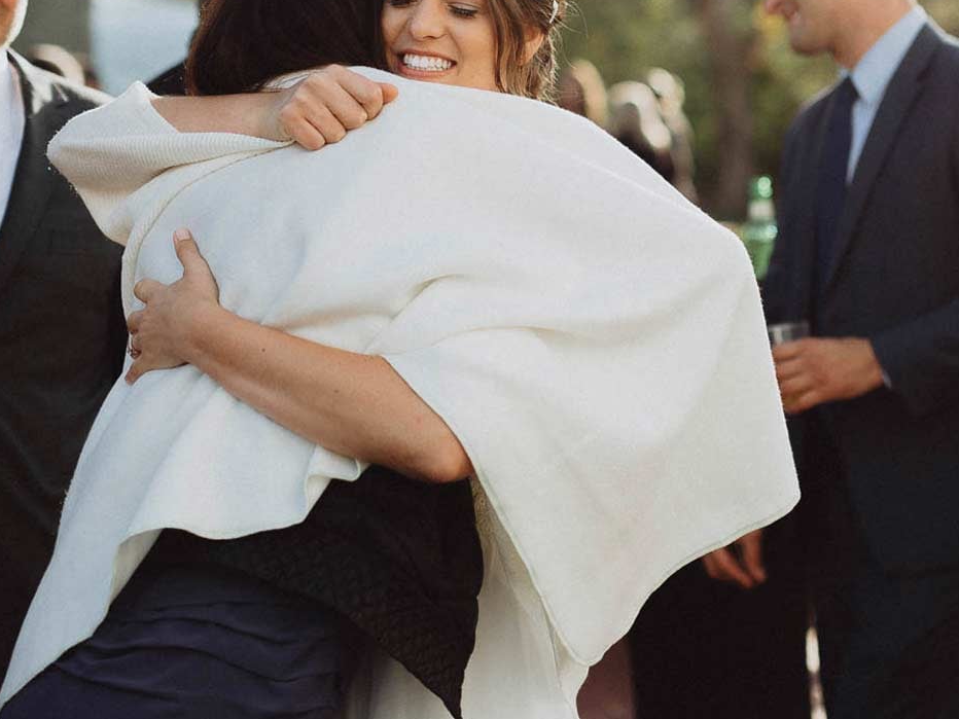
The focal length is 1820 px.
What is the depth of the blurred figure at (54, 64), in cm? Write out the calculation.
Endpoints: (27, 52), (88, 81)
True size: about 20.0 cm
Size in the image = sqrt((88 - 27)^2 + (81 - 52)^2) = 68 px
Distance = focal length * true size / size in the image = 1820 * 20.0 / 68 = 535.3 cm
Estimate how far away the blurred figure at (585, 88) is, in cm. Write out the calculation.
Endpoints: (589, 61), (589, 120)
True size: about 22.9 cm
Size in the image = 120 - 61 = 59 px
Distance = focal length * true size / size in the image = 1820 * 22.9 / 59 = 706.4 cm
